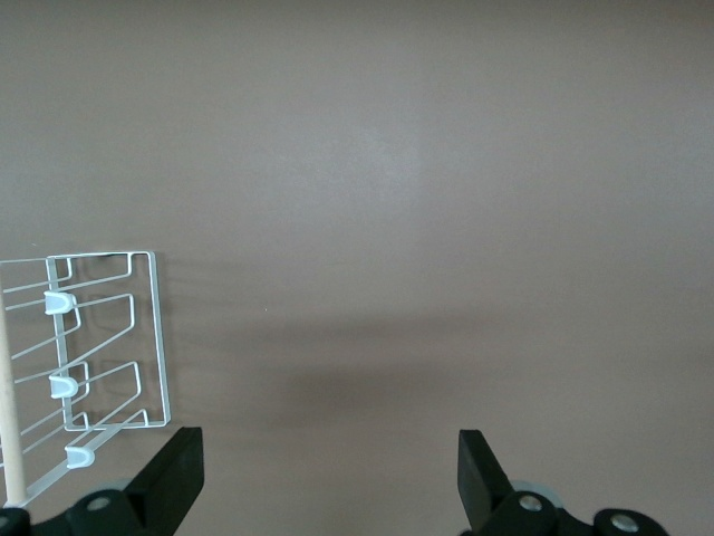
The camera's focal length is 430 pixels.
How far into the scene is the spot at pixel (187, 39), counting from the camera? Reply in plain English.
The spot at pixel (187, 39) appears at a camera distance of 51.3 cm.
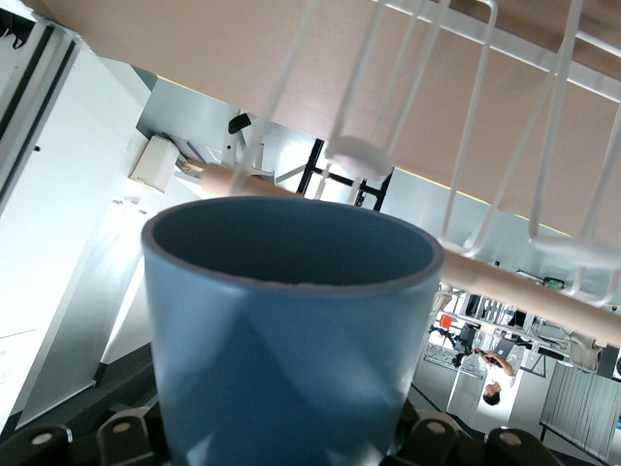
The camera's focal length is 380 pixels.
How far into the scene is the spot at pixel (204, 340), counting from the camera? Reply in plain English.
The spot at pixel (204, 340) appears at a camera distance of 7.9 cm.
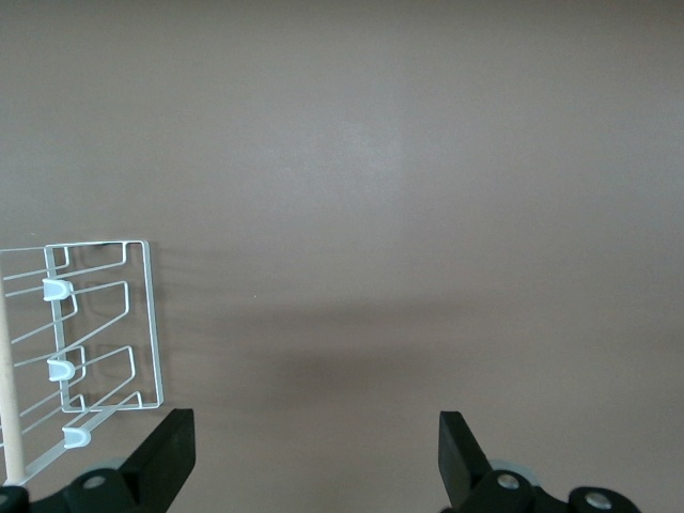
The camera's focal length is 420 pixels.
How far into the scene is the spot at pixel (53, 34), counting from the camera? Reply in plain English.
The spot at pixel (53, 34) appears at a camera distance of 51.4 cm.
